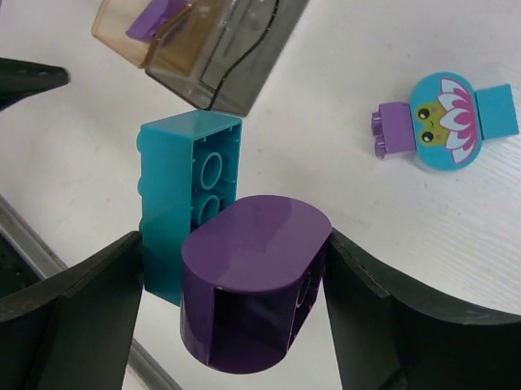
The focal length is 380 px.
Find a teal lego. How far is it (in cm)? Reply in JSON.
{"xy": [183, 185], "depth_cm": 11.8}
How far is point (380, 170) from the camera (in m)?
0.30
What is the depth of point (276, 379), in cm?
34.7
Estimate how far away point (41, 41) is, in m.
0.50
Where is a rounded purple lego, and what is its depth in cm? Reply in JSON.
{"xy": [255, 243], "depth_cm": 12.1}
